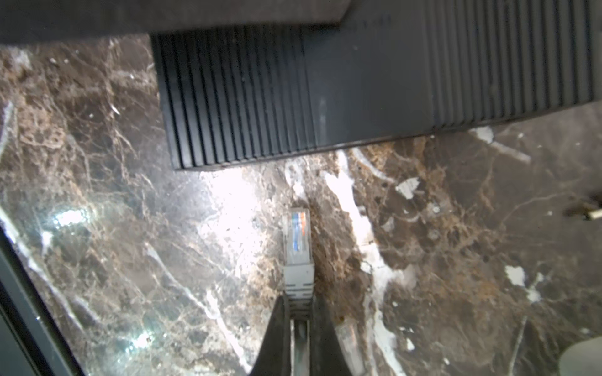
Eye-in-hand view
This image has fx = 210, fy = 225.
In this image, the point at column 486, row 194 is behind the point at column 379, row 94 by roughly 2.4 centimeters.
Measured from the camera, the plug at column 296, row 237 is 8.9 centimeters away.
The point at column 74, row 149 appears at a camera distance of 10.3 centimeters.
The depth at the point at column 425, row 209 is 9.7 centimeters.
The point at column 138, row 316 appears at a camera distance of 10.8 centimeters.
